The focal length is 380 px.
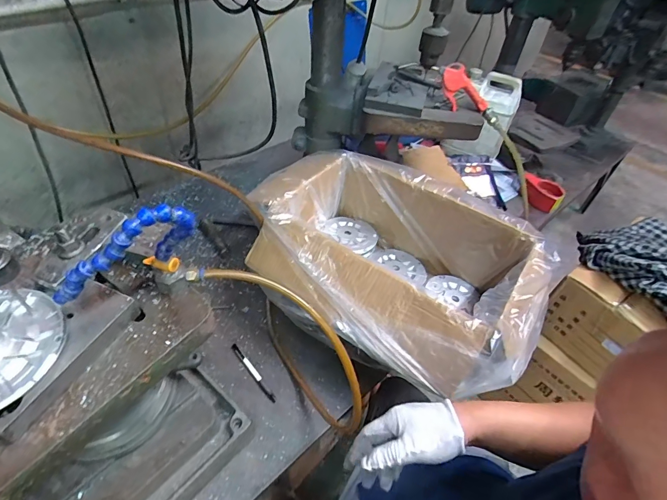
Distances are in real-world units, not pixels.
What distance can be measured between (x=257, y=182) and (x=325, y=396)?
72.4cm

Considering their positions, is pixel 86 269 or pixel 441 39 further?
pixel 441 39

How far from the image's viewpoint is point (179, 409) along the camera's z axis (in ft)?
1.953

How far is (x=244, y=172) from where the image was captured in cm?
119.8

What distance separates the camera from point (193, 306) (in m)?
0.432

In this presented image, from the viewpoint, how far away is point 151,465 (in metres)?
0.535

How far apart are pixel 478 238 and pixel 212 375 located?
1.892 feet

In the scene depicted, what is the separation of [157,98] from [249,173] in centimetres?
32.4

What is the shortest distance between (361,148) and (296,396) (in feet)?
2.349

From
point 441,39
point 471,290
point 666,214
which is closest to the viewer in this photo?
point 441,39

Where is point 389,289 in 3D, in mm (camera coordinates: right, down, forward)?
(89, 63, 605)

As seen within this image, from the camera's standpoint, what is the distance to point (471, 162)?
43.24 inches

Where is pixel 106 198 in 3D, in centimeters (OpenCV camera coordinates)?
(-70.3, -15.9, 117.6)

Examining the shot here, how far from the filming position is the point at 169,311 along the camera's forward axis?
16.98 inches

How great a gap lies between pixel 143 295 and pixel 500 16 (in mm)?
1497

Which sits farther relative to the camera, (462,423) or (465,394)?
(465,394)

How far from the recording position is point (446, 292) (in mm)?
806

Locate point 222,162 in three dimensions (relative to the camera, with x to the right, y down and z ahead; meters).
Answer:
(-0.340, -0.268, 1.164)

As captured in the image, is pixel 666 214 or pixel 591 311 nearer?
pixel 591 311

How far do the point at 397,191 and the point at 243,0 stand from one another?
46.2cm

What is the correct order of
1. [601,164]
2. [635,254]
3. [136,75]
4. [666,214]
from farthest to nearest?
[666,214], [601,164], [136,75], [635,254]

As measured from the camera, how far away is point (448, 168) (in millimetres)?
1082

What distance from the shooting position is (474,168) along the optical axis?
1.096 meters
